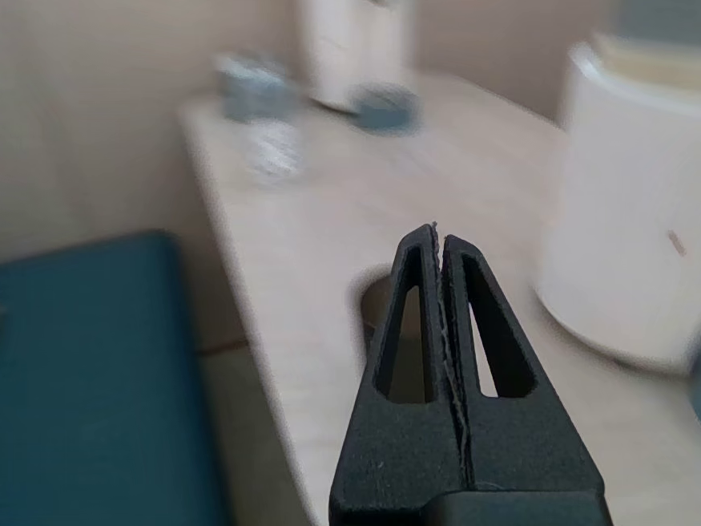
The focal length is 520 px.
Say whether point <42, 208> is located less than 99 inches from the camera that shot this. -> Yes.
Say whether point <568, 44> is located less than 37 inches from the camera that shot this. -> No.
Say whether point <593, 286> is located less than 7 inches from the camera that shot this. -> No.
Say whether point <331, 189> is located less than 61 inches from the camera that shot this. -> Yes.
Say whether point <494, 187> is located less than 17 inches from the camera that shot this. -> No.
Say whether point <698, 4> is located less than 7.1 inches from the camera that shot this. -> No.
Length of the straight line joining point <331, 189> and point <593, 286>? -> 16.8 inches.
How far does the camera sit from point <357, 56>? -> 38.0 inches.
